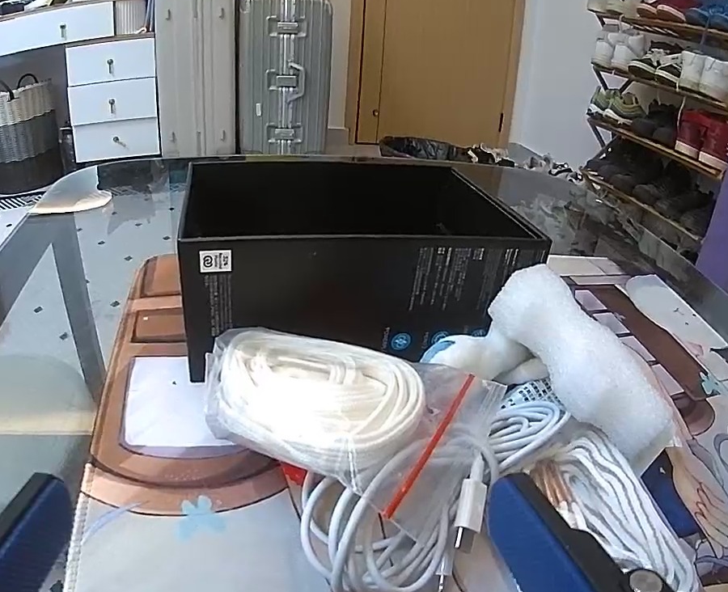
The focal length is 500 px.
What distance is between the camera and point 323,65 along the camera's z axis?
5.714 ft

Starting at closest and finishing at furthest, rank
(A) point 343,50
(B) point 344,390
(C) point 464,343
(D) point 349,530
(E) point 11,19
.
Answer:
(D) point 349,530
(B) point 344,390
(C) point 464,343
(E) point 11,19
(A) point 343,50

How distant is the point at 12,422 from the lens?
0.602 feet

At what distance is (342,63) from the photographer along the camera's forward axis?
2.24 meters

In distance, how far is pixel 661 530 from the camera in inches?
5.45

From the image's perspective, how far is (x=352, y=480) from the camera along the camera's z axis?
132 mm

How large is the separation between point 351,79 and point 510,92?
0.94 metres

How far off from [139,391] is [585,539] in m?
0.20

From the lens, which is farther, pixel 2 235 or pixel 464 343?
pixel 2 235

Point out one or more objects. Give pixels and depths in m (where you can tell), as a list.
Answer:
- open black cardboard box (356, 272): 0.215 m
- glass worktop (1, 312)

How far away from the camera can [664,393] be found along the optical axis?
0.26m

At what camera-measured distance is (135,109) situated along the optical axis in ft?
5.40

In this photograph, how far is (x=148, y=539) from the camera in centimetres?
14.7

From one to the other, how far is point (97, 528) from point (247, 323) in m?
0.11

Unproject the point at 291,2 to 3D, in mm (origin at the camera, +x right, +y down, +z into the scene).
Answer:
(-221, -1084, 1581)

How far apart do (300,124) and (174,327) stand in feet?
5.64

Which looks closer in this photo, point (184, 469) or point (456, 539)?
point (456, 539)

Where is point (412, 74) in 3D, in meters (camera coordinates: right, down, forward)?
(0.278, -1.133, 2.364)
